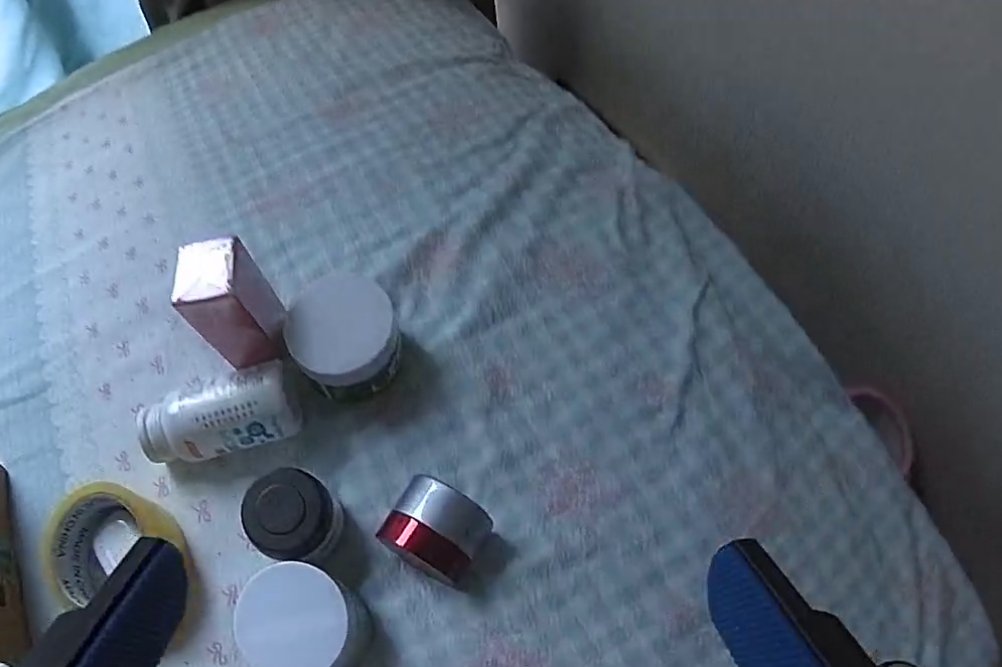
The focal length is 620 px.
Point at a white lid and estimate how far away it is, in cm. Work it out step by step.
Location: (343, 321)
Opposite edges: (303, 370), (383, 289)
Span in the image = sqrt((383 - 303)^2 + (370 - 289)^2) = 114 px
Actual span: about 7.0 cm
Depth = focal length * actual span / span in the image = 620 * 7.0 / 114 = 38.1 cm
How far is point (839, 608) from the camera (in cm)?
30.3
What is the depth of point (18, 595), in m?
0.351
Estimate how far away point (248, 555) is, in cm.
36.7
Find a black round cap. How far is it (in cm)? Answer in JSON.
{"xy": [288, 511], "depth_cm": 33.4}
